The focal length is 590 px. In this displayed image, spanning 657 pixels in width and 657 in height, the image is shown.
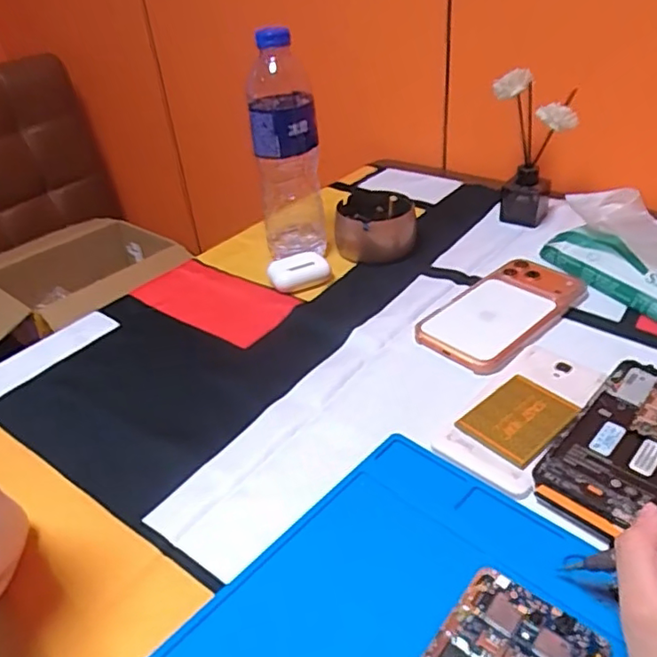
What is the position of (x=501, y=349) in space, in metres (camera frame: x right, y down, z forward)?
(0.141, 0.017, 0.479)

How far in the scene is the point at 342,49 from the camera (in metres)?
0.691

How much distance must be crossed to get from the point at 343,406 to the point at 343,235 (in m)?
0.242

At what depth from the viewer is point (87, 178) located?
130.9 cm

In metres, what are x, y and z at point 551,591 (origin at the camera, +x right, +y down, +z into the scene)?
(0.119, 0.140, 0.317)

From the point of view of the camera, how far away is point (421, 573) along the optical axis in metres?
0.332

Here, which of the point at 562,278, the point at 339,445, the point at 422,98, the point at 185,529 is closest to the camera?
the point at 185,529

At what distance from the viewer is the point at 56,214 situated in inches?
51.81

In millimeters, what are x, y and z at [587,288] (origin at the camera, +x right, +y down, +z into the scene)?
(238, -37, 540)

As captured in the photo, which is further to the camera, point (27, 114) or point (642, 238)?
point (27, 114)

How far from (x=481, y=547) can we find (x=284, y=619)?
0.118 m

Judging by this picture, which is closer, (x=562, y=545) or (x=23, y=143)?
(x=562, y=545)

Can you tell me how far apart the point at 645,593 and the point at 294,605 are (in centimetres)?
17.4

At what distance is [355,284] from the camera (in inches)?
23.57

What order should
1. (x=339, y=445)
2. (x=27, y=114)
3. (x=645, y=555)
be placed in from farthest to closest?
1. (x=27, y=114)
2. (x=339, y=445)
3. (x=645, y=555)

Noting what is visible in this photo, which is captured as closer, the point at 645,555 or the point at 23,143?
the point at 645,555

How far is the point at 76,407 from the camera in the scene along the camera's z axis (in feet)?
1.553

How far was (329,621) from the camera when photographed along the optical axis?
31.6 centimetres

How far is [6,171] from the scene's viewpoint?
48.36 inches

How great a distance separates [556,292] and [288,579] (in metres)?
0.347

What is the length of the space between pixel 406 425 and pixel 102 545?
21.2 centimetres

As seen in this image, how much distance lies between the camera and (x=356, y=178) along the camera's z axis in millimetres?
849

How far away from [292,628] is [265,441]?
138 mm
